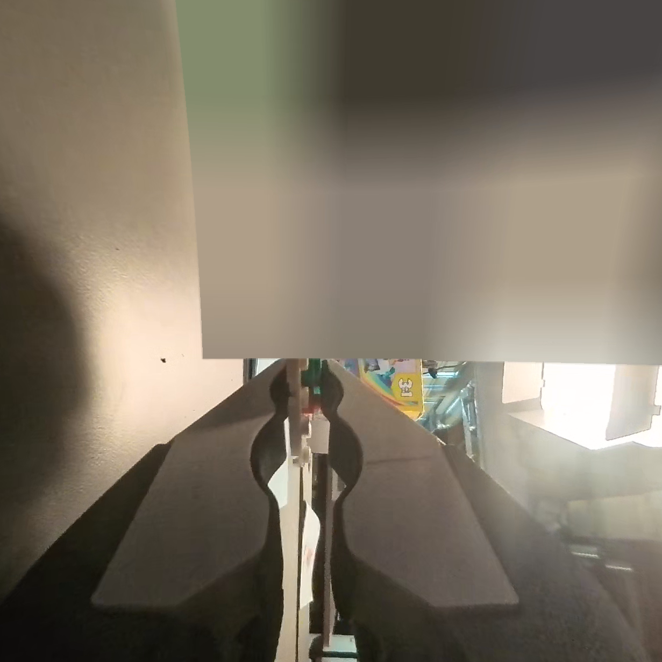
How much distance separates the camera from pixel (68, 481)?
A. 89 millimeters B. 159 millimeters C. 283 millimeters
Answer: A
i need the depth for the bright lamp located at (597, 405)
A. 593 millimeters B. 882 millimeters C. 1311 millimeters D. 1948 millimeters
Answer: A
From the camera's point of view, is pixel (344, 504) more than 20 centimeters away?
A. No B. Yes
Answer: A
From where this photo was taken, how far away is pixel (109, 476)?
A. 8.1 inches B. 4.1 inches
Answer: B
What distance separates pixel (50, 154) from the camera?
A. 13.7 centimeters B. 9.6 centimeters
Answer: B
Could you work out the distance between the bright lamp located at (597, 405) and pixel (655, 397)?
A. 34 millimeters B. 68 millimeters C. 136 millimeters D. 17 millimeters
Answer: B
